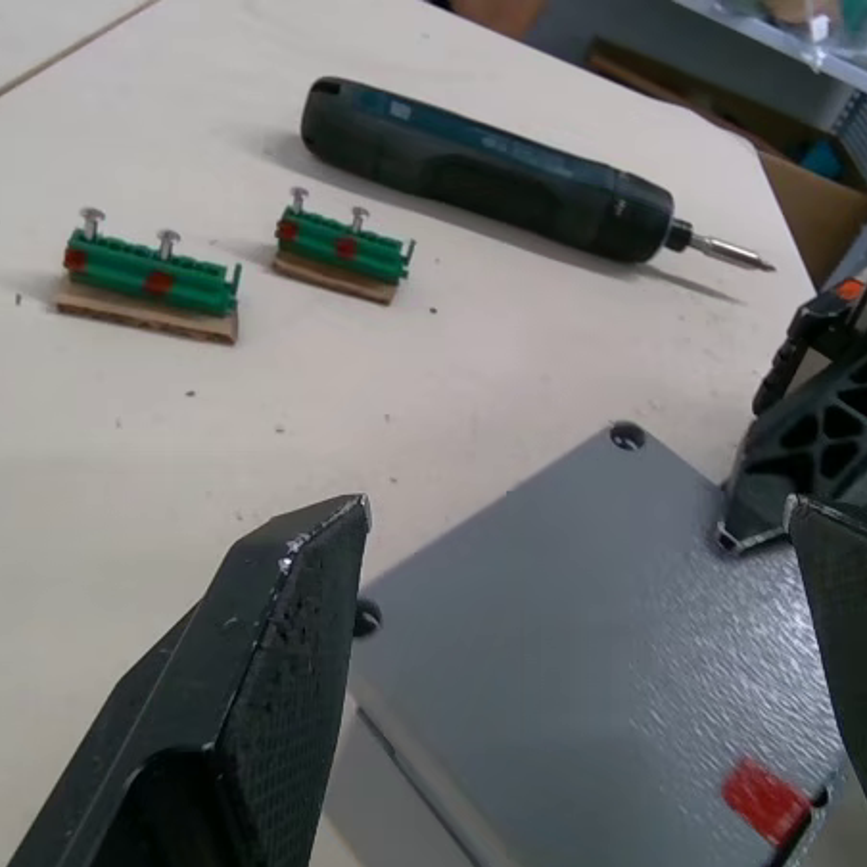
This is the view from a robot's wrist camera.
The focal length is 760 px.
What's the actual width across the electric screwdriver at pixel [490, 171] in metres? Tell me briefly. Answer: About 0.036 meters, judging by the image.
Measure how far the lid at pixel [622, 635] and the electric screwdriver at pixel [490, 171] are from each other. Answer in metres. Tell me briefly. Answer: Around 0.256 meters, point to point.
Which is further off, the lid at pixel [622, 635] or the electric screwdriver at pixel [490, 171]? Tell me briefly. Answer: Farther: the electric screwdriver
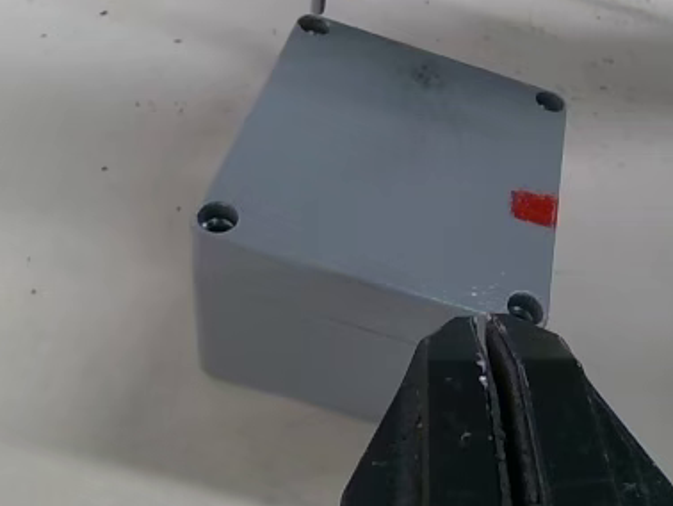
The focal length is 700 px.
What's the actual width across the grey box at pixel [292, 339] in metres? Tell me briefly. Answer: About 0.071 meters, judging by the image.
